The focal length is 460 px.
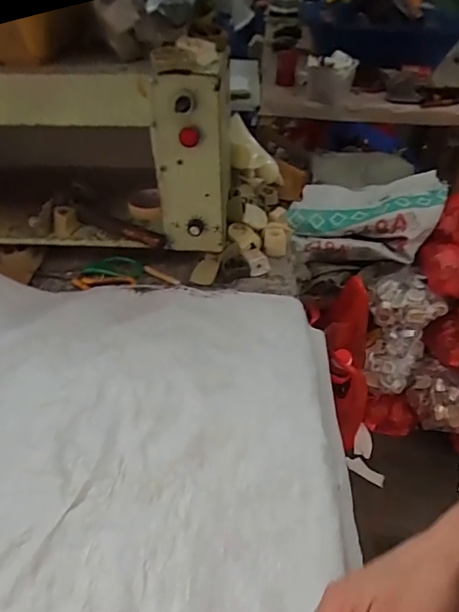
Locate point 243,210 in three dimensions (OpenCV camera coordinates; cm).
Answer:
(2.5, -17.1, 81.3)

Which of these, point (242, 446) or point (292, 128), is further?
point (292, 128)

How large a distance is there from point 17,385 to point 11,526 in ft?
0.622

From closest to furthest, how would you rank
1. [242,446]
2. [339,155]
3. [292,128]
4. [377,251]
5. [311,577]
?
[311,577]
[242,446]
[377,251]
[339,155]
[292,128]

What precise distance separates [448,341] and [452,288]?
0.147 meters

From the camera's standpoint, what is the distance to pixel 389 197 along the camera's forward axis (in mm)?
1309

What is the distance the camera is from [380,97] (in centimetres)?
152.8

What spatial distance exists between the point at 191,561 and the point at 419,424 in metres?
1.075

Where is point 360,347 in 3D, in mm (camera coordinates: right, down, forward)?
(370, 118, 1284)

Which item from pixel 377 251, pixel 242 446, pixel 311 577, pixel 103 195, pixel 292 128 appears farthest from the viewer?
pixel 292 128

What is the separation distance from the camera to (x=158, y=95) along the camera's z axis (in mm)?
613

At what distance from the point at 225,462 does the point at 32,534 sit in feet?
0.703

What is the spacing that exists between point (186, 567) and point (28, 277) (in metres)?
0.560

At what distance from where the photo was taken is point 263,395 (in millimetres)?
589

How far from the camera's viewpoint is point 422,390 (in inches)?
51.53

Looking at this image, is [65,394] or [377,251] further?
[377,251]

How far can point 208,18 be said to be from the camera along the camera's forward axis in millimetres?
669

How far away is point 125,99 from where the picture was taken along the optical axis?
24.59 inches

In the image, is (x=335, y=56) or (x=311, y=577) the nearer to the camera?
(x=311, y=577)

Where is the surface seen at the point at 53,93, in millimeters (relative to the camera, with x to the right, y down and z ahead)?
(-242, -293, 626)

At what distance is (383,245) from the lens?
1296 millimetres

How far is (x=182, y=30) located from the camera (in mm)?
650

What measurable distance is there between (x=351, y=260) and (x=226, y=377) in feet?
2.790
